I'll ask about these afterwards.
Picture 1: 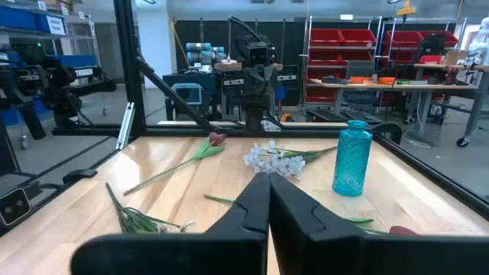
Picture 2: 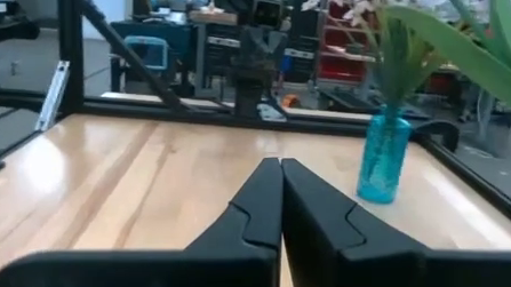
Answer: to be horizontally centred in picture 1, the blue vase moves left.
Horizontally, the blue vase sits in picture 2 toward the right.
